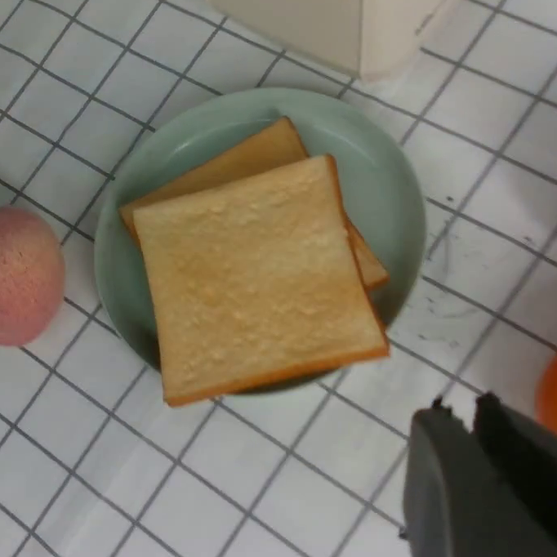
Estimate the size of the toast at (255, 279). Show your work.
Real size ≈ 10.8 cm
Edges: (154, 306), (353, 255)
Size in the image = sqrt((353 - 154)^2 + (306 - 255)^2) = 205 px
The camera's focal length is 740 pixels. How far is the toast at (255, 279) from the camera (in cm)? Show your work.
Depth = focal length * real size / size in the image = 740 * 10.8 / 205 = 39.0 cm
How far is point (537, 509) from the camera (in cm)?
8.8
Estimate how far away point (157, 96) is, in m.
0.48
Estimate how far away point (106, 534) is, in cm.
41.1
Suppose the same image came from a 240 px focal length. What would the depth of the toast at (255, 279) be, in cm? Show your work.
Depth = focal length * real size / size in the image = 240 * 10.8 / 205 = 12.6 cm
